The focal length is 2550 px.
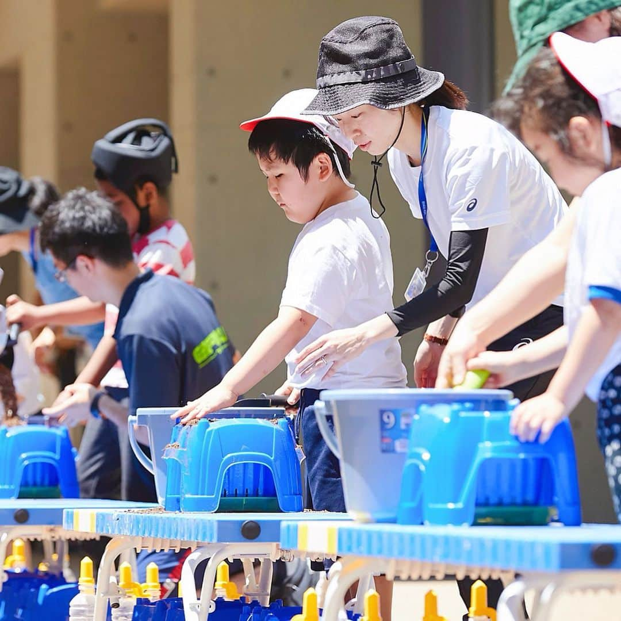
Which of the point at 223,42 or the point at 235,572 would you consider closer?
the point at 235,572

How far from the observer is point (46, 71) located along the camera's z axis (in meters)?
15.9

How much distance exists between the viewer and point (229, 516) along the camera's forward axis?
4.64 m

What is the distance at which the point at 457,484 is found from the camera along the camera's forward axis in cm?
356

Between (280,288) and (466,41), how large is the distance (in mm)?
3240

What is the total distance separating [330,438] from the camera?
4.04 m

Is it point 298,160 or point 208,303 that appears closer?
point 298,160

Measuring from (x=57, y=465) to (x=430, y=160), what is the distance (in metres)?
2.03

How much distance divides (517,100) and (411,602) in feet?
21.5

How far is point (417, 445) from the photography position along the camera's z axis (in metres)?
3.67

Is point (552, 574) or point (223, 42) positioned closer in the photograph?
point (552, 574)

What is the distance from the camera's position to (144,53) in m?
16.1

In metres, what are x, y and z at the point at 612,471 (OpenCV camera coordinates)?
(0.42, 0.23, 3.58)

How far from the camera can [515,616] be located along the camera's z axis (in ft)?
10.5

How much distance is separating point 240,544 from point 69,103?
11.4 metres

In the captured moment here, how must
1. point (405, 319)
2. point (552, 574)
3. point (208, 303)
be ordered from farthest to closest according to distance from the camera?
point (208, 303) → point (405, 319) → point (552, 574)

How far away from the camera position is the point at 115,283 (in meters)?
7.84

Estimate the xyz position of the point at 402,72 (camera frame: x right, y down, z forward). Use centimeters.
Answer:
(19, -48, 519)

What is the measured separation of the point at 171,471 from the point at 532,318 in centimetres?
80

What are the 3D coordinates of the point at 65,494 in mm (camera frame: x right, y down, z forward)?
(-660, 496, 6879)

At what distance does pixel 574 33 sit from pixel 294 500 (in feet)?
3.52

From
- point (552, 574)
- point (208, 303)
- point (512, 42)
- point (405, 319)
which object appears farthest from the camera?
point (512, 42)

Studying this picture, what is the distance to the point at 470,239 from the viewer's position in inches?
196
